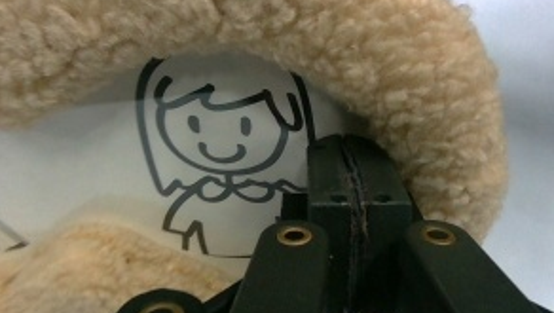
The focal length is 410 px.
Tell me if the surface at (23,23) is nearer to the camera than 2 in.
A) Yes
B) No
-> B)
Give me the depth of the surface at (355,71).
A) 3.3 in
B) 2.0 in
-> A)
Assess if the surface at (57,294) is at a larger distance from the camera than the surface at (395,4).
A) No
B) Yes
-> B)
I need to know: is the surface at (54,272) nearer the camera than the surface at (334,196) is?
A) No
B) Yes
-> A)
